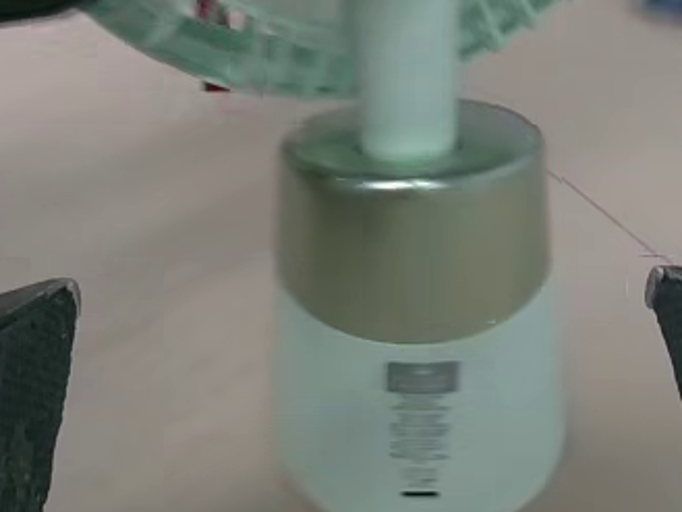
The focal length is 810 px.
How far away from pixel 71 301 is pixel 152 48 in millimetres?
70

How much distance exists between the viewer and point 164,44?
15.1 centimetres

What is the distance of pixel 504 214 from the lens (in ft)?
0.54

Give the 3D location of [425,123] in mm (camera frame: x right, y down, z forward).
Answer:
(16, -26, 157)

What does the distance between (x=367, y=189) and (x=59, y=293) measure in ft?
0.25

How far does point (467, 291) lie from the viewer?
170mm

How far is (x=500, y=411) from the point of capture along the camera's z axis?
18.9cm

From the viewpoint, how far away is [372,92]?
6.07 inches

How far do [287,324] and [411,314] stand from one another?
0.04 metres

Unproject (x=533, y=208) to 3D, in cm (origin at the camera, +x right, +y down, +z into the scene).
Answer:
(4.0, -1.0, 17.3)

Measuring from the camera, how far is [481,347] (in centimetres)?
17.8

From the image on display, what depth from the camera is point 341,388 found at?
0.19m

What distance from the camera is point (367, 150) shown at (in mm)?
164

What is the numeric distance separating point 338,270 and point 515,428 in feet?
0.20

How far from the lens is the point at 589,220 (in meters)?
0.31

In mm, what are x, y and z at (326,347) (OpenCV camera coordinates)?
(-4, 20, 184)
